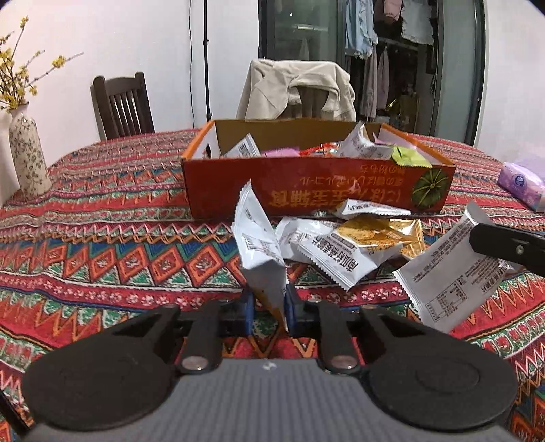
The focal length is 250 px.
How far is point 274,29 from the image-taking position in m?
1.52

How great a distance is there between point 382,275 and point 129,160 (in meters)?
0.49

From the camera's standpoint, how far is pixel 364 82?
2.69m

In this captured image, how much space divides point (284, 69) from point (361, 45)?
1621mm

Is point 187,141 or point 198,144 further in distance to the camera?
point 187,141

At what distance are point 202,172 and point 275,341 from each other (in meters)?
0.17

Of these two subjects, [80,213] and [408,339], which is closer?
[408,339]

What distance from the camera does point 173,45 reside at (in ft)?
3.96

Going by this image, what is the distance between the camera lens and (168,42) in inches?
44.93

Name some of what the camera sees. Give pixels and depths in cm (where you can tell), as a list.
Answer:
- patterned tablecloth (102, 238): 23.8 cm
- flowered vase (29, 156)
- orange cardboard box (307, 190): 25.8 cm
- white snack packet (261, 245): 13.1 cm
- tissue pack (521, 184)

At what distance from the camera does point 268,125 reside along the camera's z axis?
424mm

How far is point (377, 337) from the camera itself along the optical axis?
7.0 centimetres

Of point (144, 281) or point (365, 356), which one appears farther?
point (144, 281)

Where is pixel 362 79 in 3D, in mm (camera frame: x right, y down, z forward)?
(1181, -1887, 2705)

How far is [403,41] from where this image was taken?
2.27 meters

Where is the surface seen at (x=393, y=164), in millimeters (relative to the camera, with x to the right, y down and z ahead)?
(131, -67, 243)

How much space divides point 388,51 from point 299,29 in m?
1.79

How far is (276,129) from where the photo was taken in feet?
1.41
